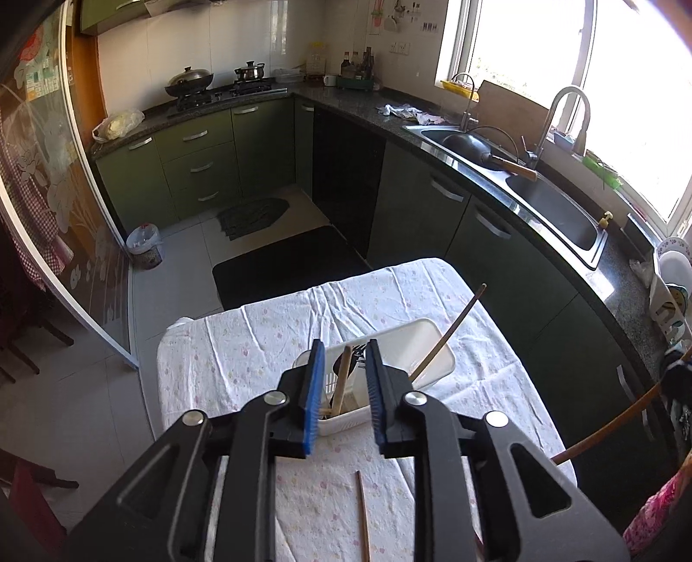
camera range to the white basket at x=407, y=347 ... 251 mm
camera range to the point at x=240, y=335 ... 398 mm
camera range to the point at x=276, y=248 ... 1518 mm
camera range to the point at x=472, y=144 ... 795 mm
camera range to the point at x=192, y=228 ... 1611 mm
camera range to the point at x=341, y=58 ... 1388 mm
